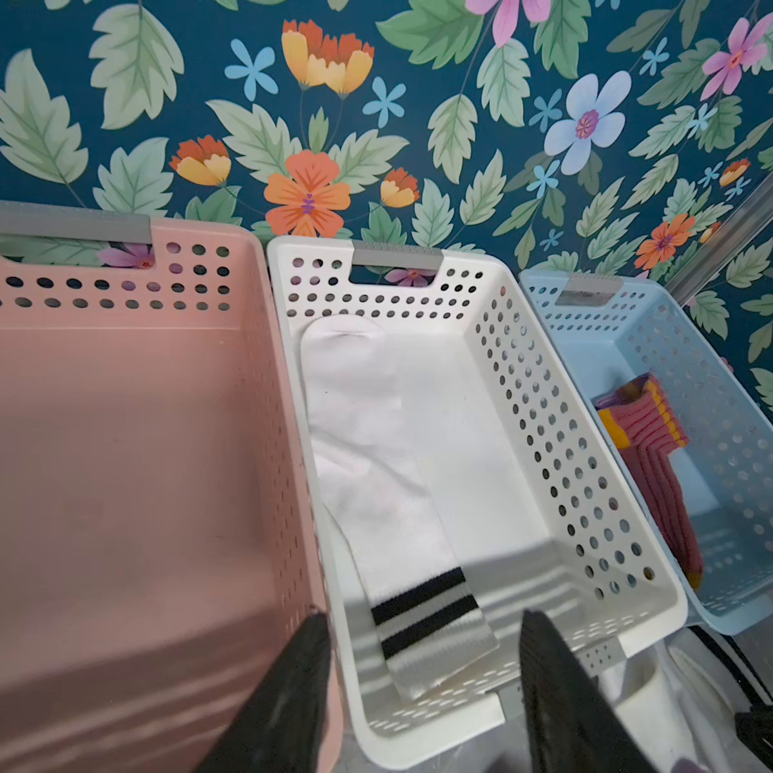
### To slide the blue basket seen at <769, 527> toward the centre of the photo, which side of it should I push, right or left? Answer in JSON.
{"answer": "right"}

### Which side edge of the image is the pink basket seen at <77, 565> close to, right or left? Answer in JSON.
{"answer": "left"}

